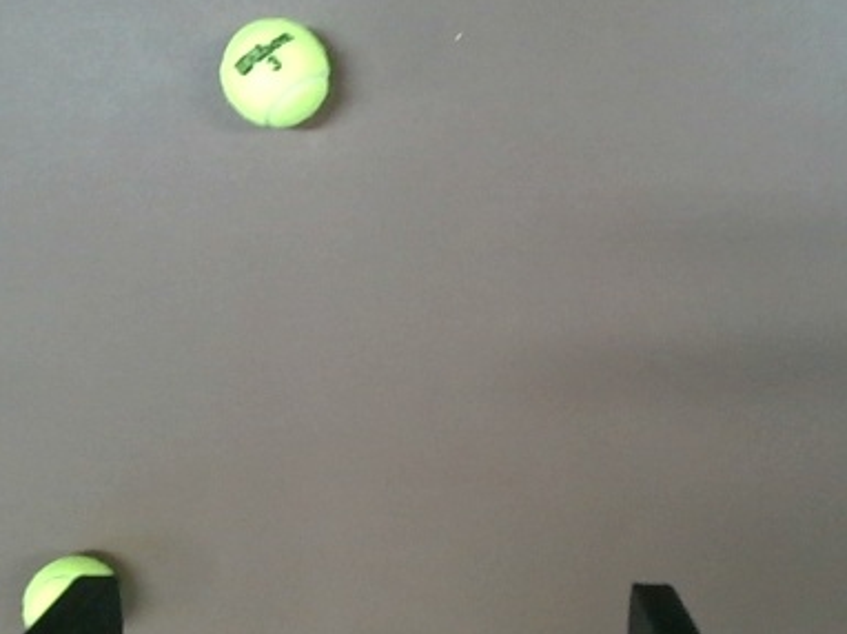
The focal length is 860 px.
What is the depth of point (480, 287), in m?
0.62
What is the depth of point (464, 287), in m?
0.62
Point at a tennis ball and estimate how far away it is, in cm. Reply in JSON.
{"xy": [273, 63], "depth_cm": 52.9}
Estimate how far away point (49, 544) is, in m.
0.67
